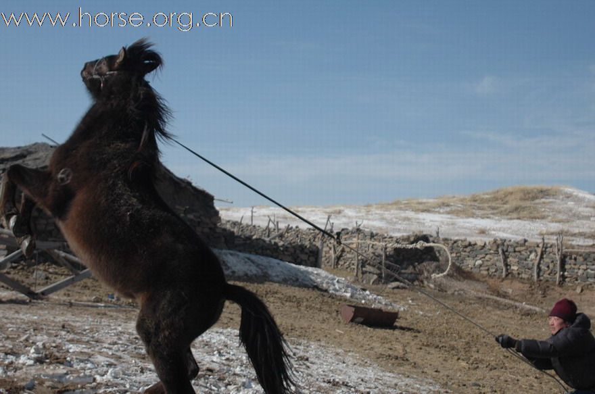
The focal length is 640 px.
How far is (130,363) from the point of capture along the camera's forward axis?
23.9 ft

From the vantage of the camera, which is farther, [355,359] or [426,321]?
[426,321]

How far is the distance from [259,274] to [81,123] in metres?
16.3

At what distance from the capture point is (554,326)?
6.20 m

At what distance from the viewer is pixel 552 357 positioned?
19.8 ft

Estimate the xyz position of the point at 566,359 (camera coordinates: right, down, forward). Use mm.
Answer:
(2562, 1549, 6070)

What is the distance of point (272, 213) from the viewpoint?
57.7 m

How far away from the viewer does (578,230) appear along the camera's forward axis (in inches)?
1874

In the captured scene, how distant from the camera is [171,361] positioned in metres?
4.73

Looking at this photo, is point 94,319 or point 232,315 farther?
point 232,315

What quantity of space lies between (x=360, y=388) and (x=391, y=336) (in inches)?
247

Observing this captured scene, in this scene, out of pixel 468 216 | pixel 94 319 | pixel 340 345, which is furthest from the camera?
pixel 468 216

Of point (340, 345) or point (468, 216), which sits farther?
point (468, 216)

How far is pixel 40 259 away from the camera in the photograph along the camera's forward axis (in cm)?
1744

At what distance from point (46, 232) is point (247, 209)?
4743 cm

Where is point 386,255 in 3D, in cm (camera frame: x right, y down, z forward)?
(397, 260, 2850)

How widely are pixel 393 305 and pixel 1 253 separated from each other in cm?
1210

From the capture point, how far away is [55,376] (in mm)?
6230

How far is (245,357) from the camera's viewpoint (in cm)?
917

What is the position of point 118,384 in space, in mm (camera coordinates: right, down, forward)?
(-1787, 1878, 6379)

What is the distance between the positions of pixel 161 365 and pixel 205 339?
17.7ft

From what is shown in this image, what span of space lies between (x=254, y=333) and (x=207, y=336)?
5.21 m

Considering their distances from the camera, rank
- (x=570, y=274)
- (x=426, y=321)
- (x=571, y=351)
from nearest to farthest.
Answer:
(x=571, y=351), (x=426, y=321), (x=570, y=274)
